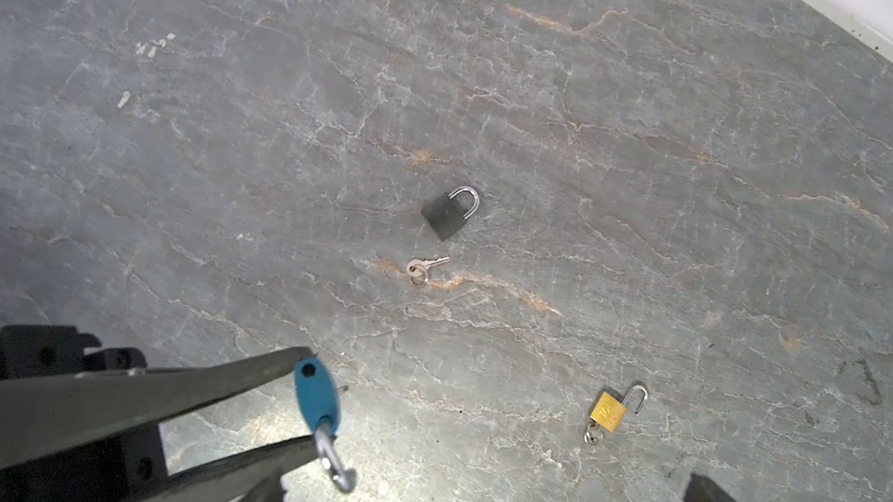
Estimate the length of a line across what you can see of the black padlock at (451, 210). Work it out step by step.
Real span ≈ 5.5 cm
Endpoints: (430, 226), (478, 192)
Span in the image = √((478 - 430)² + (226 - 192)²) = 59 px
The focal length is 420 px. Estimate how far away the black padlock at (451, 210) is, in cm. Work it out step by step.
Depth = focal length · real span / span in the image = 420 · 5.5 / 59 = 39.2 cm
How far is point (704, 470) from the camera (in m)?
0.37
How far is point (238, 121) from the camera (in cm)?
38.4
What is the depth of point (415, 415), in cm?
36.1
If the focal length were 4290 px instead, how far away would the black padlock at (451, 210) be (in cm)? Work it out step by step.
Depth = focal length · real span / span in the image = 4290 · 5.5 / 59 = 399.9 cm
